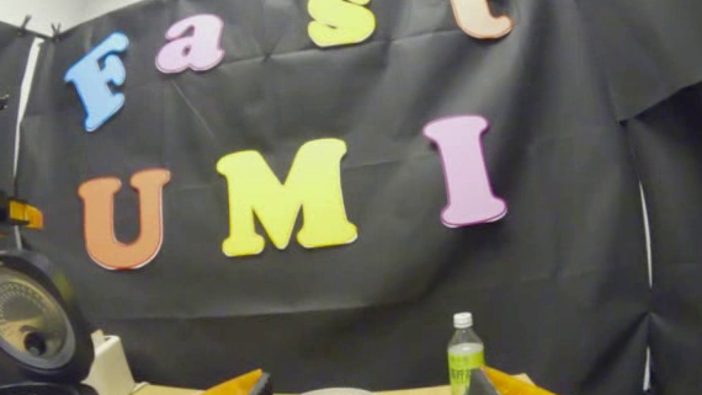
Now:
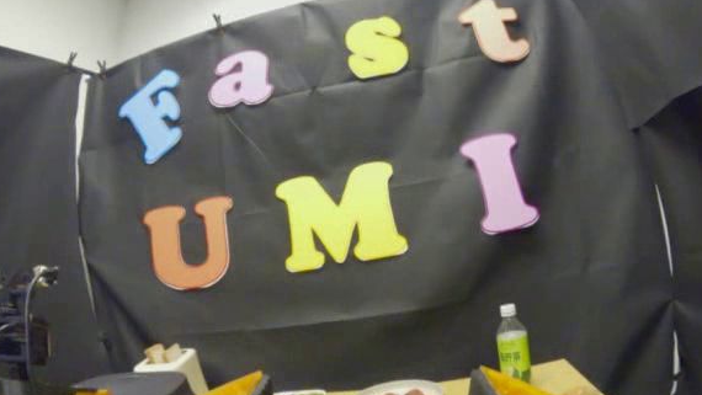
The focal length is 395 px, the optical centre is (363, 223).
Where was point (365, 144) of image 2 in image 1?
[318, 119]
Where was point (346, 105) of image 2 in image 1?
[301, 74]
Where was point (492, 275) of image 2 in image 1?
[450, 272]
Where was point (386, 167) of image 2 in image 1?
[339, 145]
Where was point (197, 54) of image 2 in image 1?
[151, 18]
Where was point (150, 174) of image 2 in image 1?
[89, 142]
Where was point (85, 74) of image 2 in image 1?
[38, 37]
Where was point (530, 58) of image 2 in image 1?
[511, 37]
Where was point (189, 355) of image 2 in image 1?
[112, 342]
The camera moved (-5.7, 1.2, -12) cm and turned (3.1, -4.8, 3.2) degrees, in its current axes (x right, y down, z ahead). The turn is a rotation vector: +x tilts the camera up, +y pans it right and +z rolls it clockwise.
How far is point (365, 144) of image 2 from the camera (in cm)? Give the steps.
In image 1: (318, 119)
Lens distortion: too large to triangulate
Depth ≈ 115.5 cm
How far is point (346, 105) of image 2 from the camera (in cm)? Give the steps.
In image 1: (301, 74)
Lens distortion: too large to triangulate
Depth ≈ 117.6 cm
